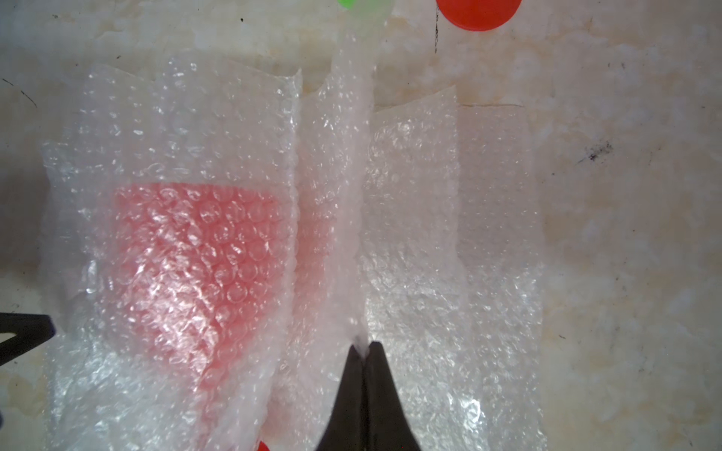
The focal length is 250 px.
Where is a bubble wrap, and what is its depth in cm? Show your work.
Pixel: (500, 224)
Edge pixels: (468, 278), (539, 277)
Size in the image = sqrt((539 - 468)**2 + (278 - 277)**2) = 71 px
True size ~ 5.7 cm
Depth = focal length * true size / size in the image = 250 * 5.7 / 71 = 20.1 cm
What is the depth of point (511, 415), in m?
0.20
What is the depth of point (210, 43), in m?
0.23
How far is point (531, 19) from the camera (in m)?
0.22
